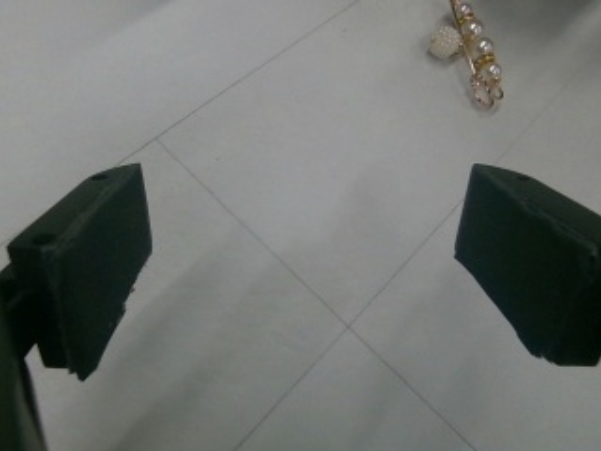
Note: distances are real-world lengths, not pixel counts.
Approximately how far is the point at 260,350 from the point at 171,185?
0.205 ft

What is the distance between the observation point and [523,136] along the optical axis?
16.2 cm

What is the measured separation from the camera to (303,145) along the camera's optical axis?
0.491 feet

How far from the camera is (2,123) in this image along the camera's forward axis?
139 millimetres

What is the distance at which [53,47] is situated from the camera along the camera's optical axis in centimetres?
15.6

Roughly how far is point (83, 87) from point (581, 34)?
215 mm

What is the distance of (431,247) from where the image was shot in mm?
138

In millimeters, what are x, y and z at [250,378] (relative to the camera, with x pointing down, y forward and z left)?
(43, 114, 14)

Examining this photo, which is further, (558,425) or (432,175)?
(432,175)

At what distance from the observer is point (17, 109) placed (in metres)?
0.142

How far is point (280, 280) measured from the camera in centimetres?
12.7

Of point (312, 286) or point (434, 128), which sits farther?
point (434, 128)

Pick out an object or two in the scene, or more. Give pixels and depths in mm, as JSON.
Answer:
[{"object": "pearl hair clip", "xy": [474, 51], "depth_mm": 170}]

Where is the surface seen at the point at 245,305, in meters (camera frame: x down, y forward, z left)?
(0.024, 0.123, 0.017)

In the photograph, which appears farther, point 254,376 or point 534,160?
point 534,160

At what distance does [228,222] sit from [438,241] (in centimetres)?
7.1

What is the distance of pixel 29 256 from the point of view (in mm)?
62

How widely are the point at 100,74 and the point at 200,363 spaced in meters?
0.116
